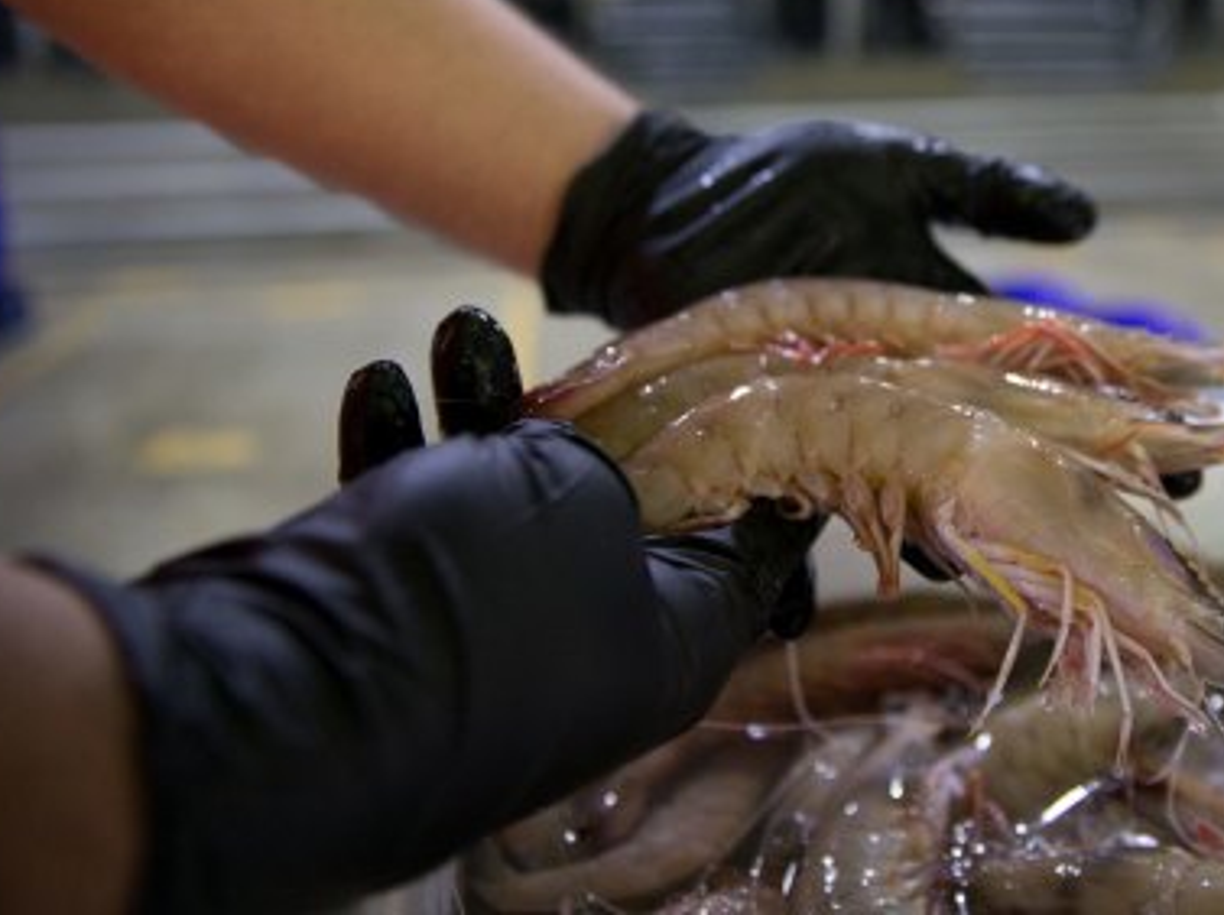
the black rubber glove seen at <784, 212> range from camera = 0.616 m
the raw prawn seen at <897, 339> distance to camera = 0.581 m
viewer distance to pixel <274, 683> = 0.407 m
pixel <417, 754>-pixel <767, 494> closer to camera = pixel <417, 754>
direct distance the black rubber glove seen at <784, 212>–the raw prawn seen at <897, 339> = 0.059 m
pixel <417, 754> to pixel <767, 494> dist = 0.128 m
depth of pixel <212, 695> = 0.401 m
